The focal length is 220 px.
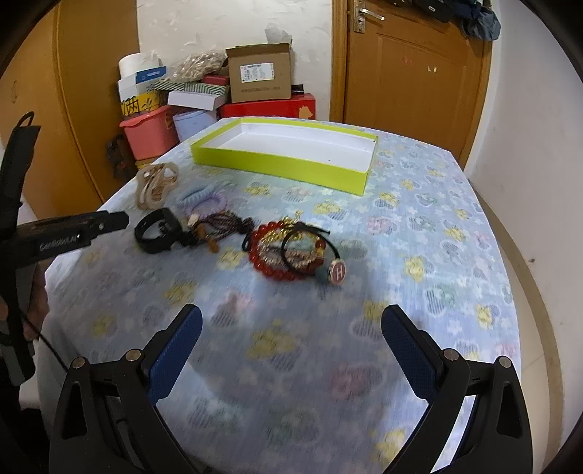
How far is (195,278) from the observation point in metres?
0.184

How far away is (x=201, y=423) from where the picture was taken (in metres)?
0.103

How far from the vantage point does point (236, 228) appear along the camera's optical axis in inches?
8.45

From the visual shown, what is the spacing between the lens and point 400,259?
194mm

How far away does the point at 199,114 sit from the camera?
71.0cm

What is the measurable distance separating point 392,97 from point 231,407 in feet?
3.922

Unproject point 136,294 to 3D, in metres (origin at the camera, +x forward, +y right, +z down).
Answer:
(0.170, -0.143, 0.047)

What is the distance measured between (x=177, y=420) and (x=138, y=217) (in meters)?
0.247

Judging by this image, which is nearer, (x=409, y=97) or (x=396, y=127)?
(x=409, y=97)

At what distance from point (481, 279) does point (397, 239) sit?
0.109m

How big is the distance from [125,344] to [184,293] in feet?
0.239

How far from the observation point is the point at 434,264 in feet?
0.614

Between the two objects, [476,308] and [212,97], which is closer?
[476,308]

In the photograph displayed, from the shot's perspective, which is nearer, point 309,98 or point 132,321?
point 132,321

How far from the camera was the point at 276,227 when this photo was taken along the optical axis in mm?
220

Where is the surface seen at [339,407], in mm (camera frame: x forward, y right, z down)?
(114, 31, 104)

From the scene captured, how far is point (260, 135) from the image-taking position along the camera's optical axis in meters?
0.407
